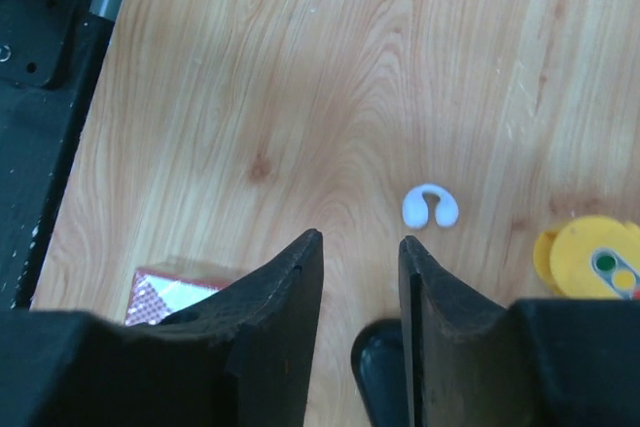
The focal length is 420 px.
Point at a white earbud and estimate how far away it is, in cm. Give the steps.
Pixel: (415, 208)
Edges: (402, 207), (457, 204)
Apparent size = sqrt((457 - 402)^2 + (207 - 204)^2) = 55 px
Physical size ≈ 2.7 cm
Distance from the camera = focal length * physical size / apparent size = 420 * 2.7 / 55 = 20.6 cm
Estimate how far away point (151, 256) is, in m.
0.236
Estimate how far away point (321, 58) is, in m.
0.231
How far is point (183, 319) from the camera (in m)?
0.076
